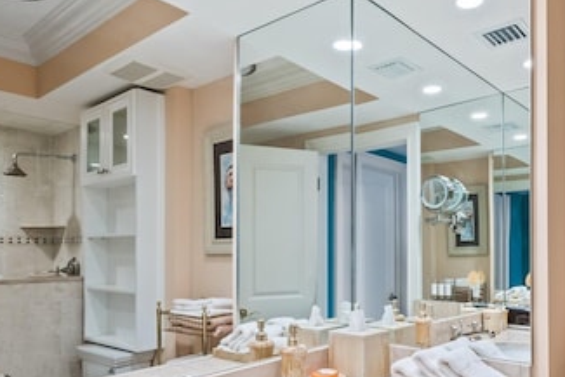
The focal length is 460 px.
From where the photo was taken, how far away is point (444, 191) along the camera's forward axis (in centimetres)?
179

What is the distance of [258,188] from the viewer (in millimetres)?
1660

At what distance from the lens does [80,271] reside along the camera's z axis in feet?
3.42

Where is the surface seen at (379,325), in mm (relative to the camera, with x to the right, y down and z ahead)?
(386, 542, 1723)

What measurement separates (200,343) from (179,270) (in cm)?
24

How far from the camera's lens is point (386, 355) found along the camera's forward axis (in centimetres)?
163

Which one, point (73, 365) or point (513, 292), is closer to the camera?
point (73, 365)

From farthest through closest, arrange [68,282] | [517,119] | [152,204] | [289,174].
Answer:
[289,174], [517,119], [152,204], [68,282]

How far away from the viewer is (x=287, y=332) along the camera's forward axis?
1.61 m

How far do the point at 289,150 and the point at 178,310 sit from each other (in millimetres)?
783

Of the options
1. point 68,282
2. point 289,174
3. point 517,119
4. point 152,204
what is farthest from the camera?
point 289,174

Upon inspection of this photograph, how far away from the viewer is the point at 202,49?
1428mm

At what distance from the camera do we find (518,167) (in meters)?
1.43

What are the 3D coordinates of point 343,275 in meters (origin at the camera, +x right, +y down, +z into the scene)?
(0.26, 0.36, 1.86)

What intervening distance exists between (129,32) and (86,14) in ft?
0.34

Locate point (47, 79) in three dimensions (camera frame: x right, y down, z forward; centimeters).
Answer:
(-48, -22, 108)

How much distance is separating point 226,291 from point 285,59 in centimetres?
88

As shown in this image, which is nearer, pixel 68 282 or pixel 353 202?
pixel 68 282

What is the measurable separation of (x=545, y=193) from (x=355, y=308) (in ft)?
2.79

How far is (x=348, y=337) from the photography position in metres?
1.59

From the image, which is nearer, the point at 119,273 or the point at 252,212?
the point at 119,273

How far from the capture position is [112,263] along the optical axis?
1106mm

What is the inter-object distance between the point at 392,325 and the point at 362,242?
36 centimetres
